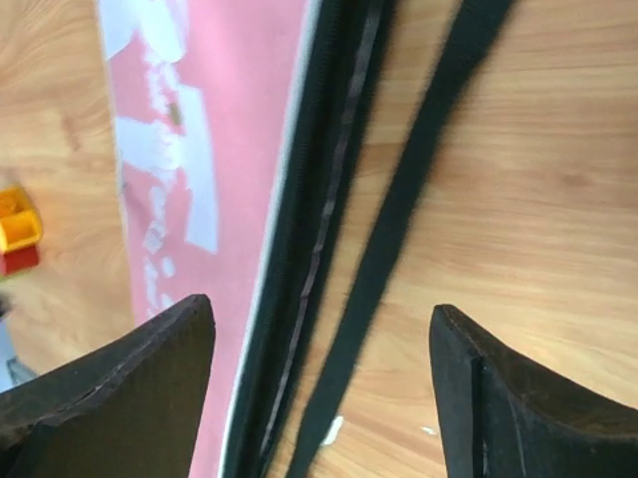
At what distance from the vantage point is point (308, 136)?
9.07 inches

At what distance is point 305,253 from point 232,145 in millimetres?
61

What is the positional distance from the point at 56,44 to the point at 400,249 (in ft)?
0.986

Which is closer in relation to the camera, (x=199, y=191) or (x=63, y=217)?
(x=199, y=191)

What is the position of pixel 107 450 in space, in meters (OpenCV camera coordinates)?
(-0.031, 0.031, 0.084)

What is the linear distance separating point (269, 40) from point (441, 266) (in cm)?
11.7

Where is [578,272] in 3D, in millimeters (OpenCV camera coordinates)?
(90, 11, 193)

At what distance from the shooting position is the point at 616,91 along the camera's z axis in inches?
6.61

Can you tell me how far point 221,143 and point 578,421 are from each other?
9.01 inches

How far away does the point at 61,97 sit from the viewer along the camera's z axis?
422 millimetres

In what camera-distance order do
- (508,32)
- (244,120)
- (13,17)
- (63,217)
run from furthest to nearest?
(63,217) > (13,17) > (244,120) > (508,32)

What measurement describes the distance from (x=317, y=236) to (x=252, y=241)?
0.109 feet

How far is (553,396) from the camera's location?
0.081 metres

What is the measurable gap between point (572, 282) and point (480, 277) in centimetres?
3.6

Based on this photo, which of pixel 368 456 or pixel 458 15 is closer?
pixel 458 15

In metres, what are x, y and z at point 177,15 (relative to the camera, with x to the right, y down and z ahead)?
(-0.065, -0.103, 0.265)

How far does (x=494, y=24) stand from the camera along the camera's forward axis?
187 mm

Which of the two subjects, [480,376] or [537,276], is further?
[537,276]

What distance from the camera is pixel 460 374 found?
10.7 cm

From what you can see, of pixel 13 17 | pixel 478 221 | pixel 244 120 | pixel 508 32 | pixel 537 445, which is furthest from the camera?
pixel 13 17

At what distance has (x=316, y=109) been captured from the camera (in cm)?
22.6

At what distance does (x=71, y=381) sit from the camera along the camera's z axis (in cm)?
9.1

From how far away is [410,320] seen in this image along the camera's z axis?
9.96 inches
